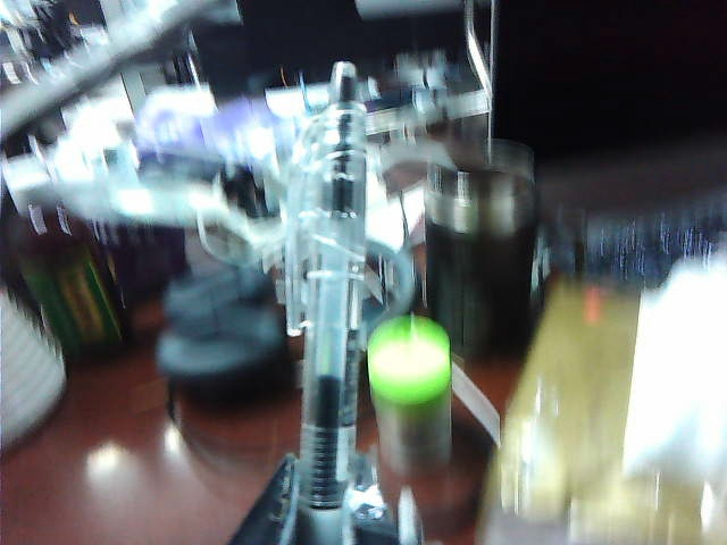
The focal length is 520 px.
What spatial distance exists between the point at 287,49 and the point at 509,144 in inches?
25.13

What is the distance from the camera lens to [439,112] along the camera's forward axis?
0.914 metres

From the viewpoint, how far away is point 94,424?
40.0 centimetres

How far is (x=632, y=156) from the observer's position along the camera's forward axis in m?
0.435

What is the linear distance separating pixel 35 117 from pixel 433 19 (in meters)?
0.641

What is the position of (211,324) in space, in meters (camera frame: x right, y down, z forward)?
(-0.126, 0.042, 0.412)

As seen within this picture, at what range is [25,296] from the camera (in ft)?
1.387

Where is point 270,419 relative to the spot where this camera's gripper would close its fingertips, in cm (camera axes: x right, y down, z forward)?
(-6.5, 7.4, 29.0)

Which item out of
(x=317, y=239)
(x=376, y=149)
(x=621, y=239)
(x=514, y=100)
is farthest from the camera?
(x=376, y=149)

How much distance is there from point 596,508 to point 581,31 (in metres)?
0.331

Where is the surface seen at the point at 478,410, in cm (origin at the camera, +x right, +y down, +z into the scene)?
(7.7, 9.9, 36.8)

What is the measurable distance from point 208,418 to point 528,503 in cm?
26.1

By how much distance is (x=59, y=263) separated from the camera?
16.07 inches

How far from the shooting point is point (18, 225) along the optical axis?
15.75 inches

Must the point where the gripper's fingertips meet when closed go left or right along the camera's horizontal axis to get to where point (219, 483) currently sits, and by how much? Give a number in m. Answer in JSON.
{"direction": "left", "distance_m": 0.090}

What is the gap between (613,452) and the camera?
0.220 metres

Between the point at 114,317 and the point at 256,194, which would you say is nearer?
the point at 114,317

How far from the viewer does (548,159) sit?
0.421 m

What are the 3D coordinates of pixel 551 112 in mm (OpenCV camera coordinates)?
(142, -123, 405)

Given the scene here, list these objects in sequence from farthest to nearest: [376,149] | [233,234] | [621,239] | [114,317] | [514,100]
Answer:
1. [376,149]
2. [233,234]
3. [621,239]
4. [114,317]
5. [514,100]

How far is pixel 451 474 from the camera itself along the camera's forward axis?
1.089ft

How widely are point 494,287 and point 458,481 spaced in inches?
5.21

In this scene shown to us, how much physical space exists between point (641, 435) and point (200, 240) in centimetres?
55.6

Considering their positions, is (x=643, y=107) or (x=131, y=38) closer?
(x=643, y=107)

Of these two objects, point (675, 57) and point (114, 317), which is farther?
point (114, 317)

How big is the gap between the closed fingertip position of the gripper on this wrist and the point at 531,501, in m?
0.149

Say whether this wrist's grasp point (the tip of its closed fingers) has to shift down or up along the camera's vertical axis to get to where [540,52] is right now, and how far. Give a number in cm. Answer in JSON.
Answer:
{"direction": "up", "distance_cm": 19.9}
